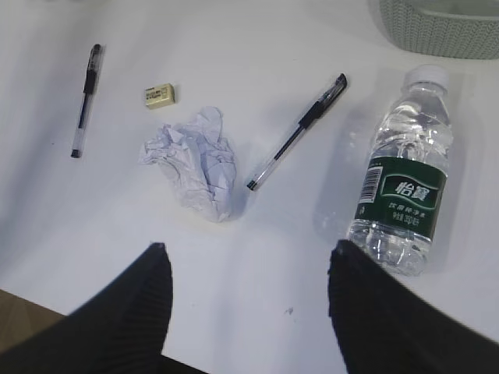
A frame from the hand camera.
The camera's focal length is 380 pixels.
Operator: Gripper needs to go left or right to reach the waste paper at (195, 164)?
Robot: Left
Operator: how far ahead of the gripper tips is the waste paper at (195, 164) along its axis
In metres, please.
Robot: Approx. 0.221m
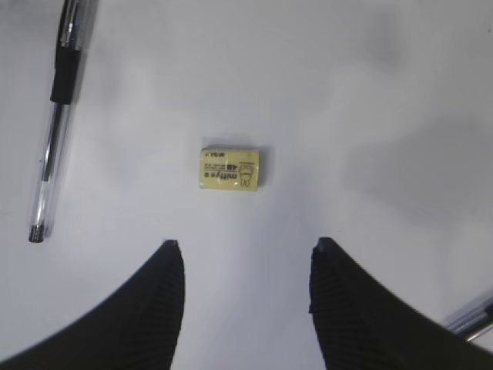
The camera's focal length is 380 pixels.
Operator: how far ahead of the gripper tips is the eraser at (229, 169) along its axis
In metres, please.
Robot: Approx. 0.087m
